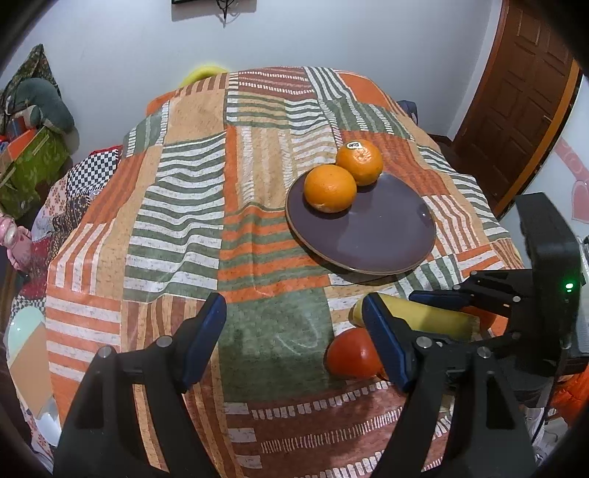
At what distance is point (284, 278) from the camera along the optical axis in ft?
0.72

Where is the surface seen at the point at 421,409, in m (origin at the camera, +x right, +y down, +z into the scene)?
(0.035, 0.048, 0.041)

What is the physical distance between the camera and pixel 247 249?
0.24m

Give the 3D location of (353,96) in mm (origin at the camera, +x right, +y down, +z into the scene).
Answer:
(142, -344, 463)

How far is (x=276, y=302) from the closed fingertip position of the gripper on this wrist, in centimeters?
8.3

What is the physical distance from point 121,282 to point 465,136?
7.905 ft

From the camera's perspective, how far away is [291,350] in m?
0.18

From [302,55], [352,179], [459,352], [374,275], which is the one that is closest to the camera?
[459,352]

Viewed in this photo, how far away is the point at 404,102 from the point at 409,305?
58.36 inches

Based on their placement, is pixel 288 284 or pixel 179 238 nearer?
pixel 288 284

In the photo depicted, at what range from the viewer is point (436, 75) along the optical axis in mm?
1144

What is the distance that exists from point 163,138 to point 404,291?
44.9 centimetres

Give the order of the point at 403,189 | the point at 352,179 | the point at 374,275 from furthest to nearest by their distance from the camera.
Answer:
the point at 403,189, the point at 352,179, the point at 374,275

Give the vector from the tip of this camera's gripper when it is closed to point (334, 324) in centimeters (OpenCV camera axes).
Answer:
(3.5, 4.5, 6.5)

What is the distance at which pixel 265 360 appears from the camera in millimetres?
175

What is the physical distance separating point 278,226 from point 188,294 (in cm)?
12.4

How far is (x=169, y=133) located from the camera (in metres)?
0.34

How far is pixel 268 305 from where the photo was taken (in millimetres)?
207

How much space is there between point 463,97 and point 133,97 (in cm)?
252.7

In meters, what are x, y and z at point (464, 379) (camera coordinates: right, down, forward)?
(0.064, 0.054, 0.054)

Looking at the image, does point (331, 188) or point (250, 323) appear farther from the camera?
point (331, 188)

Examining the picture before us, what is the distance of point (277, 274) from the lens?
0.22m

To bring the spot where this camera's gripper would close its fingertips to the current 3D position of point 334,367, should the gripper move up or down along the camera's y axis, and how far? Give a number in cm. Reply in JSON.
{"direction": "down", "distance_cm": 6.7}

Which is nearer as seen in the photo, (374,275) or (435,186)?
(374,275)

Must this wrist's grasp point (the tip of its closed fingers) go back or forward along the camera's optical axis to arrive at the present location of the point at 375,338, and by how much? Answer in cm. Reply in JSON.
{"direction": "back", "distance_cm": 4.0}

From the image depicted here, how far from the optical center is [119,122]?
2.855ft

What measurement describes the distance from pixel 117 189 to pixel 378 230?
386mm
